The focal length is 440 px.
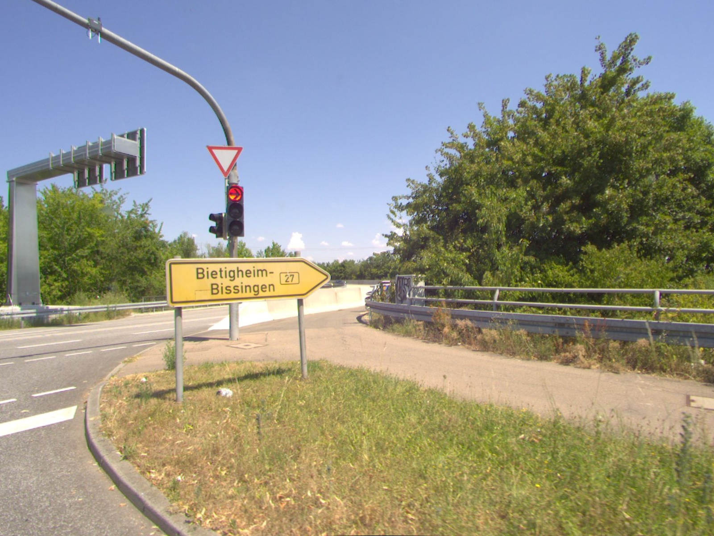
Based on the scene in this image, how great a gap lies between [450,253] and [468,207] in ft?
4.99

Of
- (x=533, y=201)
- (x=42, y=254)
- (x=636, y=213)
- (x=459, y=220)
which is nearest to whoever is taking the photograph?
(x=636, y=213)

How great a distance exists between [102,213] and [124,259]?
3.40 m

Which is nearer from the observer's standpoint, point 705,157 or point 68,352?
point 68,352

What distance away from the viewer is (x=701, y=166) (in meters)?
10.5

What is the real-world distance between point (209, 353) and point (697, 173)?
1233 centimetres

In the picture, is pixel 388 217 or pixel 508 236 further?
pixel 388 217

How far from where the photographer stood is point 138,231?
115 feet

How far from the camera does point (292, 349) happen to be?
8.46 metres

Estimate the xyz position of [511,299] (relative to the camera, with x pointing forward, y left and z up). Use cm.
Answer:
(829, -299, -58)

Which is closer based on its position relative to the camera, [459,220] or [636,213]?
[636,213]

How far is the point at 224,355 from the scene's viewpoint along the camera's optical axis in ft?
26.8

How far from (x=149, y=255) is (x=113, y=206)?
4291mm

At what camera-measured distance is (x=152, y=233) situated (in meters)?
35.8

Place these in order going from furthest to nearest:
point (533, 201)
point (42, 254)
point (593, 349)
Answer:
point (42, 254) > point (533, 201) > point (593, 349)

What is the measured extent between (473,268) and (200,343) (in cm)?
654

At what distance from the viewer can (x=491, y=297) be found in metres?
8.98

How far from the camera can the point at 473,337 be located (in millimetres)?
8077

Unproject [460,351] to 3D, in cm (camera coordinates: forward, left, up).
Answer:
(763, -184, -141)

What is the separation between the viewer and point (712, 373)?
221 inches

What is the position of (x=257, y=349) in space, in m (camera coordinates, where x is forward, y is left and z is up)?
(8.82, 1.97, -1.56)

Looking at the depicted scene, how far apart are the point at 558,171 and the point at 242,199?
740 cm

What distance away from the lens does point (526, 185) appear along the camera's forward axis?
10368 mm
